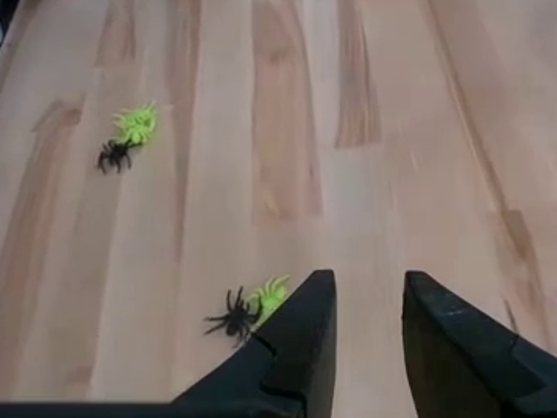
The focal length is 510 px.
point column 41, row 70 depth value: 44.3 centimeters
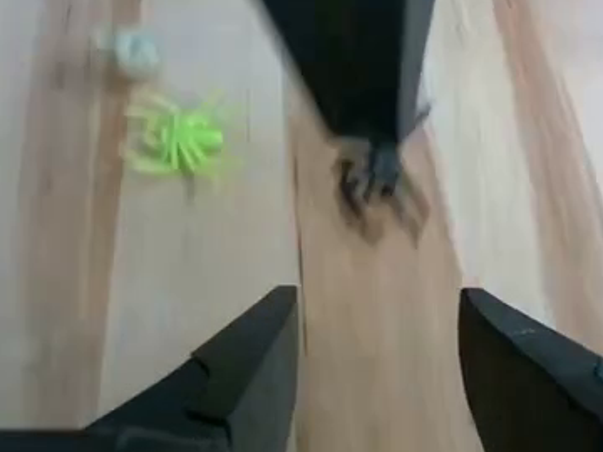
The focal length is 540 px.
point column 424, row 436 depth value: 12.1 centimeters
